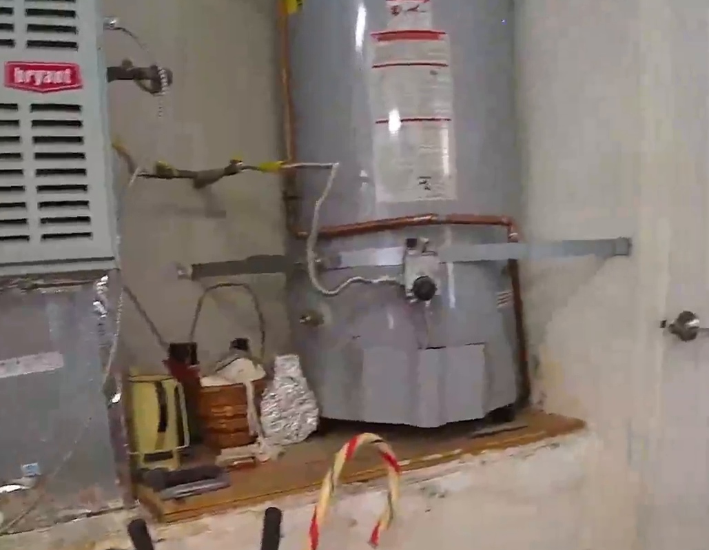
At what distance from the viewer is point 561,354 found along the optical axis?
5.935 ft

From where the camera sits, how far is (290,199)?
1.67 metres

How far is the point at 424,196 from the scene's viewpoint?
1588 mm

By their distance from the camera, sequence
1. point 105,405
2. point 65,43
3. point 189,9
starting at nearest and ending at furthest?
1. point 65,43
2. point 105,405
3. point 189,9

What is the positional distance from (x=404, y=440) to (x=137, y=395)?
62.0cm

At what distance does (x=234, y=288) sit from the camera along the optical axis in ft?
6.29

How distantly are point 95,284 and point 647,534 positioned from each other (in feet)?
4.68

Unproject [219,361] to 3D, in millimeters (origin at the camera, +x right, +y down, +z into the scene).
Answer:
(-330, 198, 1628)

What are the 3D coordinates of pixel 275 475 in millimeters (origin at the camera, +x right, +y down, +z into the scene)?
(-167, 406, 1356)

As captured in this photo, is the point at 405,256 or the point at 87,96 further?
the point at 405,256

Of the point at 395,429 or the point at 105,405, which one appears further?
the point at 395,429

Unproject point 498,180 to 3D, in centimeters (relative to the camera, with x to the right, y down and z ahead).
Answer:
(35.7, -24.3, 170.6)

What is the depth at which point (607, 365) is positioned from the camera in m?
1.67

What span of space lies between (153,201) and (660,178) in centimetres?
129.9

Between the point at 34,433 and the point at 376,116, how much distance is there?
39.26 inches

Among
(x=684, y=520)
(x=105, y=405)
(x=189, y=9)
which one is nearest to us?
(x=105, y=405)

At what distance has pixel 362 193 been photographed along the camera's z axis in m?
1.60

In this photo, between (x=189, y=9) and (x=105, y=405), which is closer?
(x=105, y=405)

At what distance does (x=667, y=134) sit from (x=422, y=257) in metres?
0.64

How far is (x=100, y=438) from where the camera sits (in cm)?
125.0

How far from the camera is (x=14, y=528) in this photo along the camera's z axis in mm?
1134

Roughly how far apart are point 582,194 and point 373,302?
61.7cm

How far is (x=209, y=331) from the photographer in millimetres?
1803
